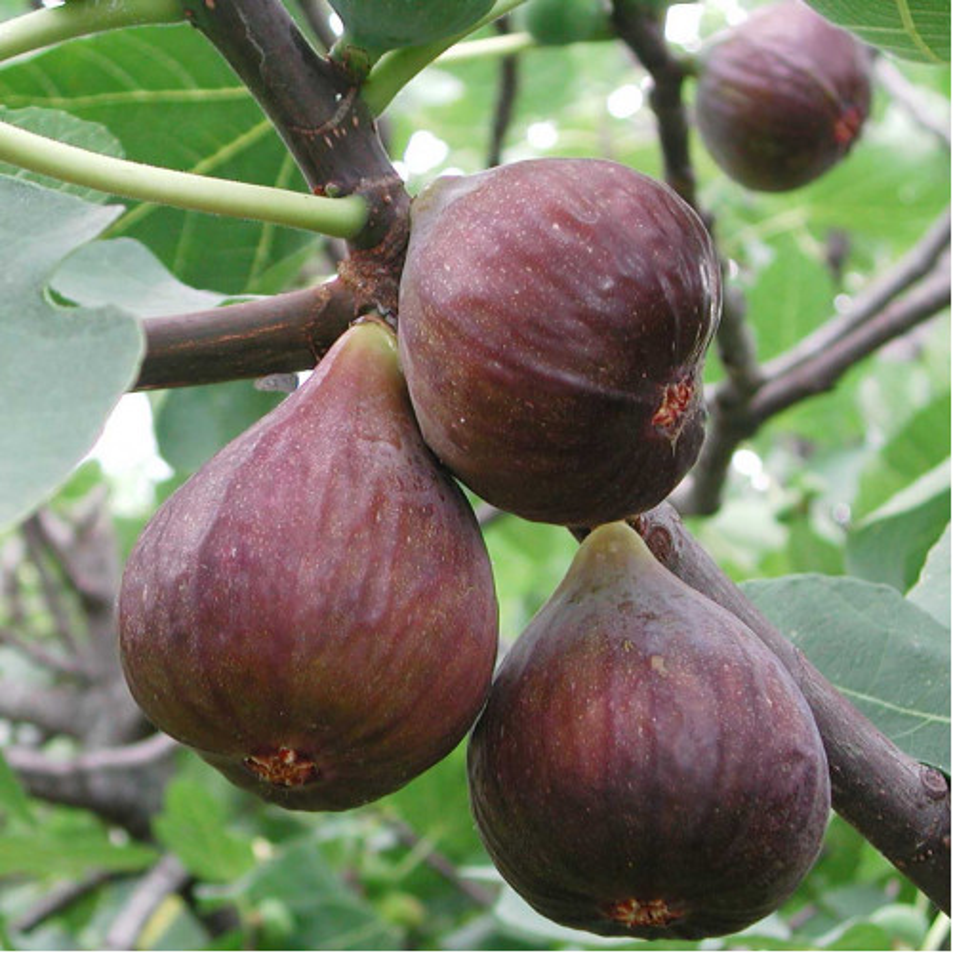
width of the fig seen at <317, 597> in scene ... 4.5 cm
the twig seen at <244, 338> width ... 1.0 cm
